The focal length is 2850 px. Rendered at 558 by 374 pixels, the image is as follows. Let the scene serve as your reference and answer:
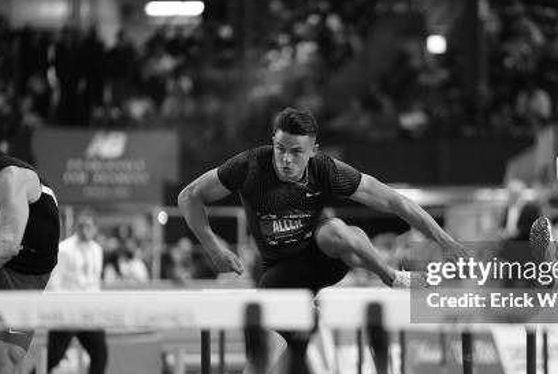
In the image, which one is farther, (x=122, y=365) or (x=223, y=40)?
(x=223, y=40)

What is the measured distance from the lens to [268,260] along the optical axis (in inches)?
636

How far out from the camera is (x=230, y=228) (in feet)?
145

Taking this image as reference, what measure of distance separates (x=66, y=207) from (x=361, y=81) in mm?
13560

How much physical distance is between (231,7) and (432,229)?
37.4m

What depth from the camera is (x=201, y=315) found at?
34.7 feet

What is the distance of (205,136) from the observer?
154 feet

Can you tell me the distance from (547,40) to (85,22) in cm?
920

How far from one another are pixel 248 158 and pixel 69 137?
24.6m

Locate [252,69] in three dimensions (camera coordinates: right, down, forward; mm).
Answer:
(-470, -2073, 50256)

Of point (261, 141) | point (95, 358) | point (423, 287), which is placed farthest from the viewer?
point (261, 141)

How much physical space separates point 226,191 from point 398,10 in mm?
37149

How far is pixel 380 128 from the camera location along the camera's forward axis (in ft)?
153

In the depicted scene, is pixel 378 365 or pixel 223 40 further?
pixel 223 40

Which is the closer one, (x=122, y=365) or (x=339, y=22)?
(x=122, y=365)

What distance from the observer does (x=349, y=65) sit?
2002 inches

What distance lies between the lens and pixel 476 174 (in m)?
45.4

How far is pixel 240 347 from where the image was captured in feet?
117

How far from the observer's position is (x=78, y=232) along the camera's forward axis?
29.0 m

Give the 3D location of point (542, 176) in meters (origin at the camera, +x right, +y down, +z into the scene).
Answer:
(3.94, -0.16, 42.63)

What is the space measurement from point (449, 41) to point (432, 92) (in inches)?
127

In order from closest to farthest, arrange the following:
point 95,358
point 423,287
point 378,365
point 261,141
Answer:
point 378,365, point 423,287, point 95,358, point 261,141

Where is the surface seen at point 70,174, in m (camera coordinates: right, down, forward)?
(-2.92, -0.17, 39.97)
